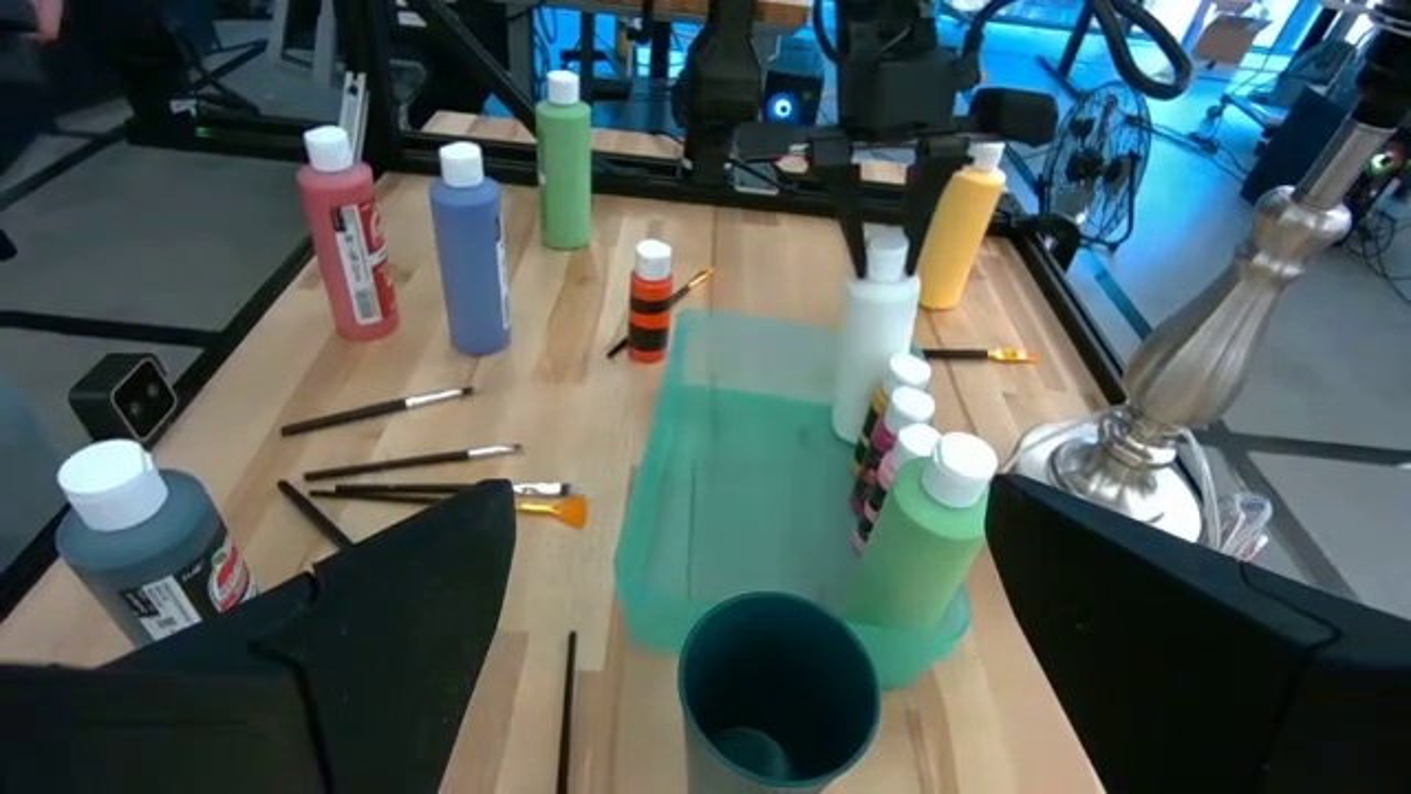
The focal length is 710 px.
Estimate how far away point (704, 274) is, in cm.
70.7
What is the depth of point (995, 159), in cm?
61.5
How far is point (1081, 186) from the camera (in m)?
2.473
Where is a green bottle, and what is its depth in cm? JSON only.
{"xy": [561, 113], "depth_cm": 62.6}
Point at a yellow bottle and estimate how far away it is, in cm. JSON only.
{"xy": [973, 195], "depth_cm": 62.6}
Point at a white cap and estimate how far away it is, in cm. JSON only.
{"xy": [111, 477], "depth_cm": 25.5}
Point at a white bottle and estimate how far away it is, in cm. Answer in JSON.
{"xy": [878, 320], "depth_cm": 46.3}
